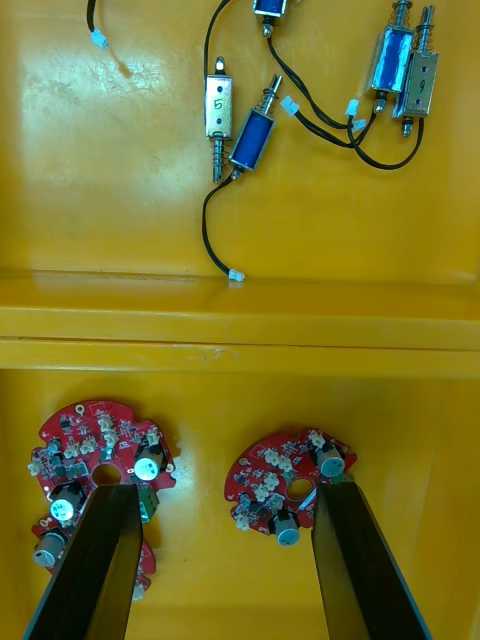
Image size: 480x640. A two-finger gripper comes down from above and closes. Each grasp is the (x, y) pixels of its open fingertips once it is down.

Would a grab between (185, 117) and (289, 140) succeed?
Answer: Yes

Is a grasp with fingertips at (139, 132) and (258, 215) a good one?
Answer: No

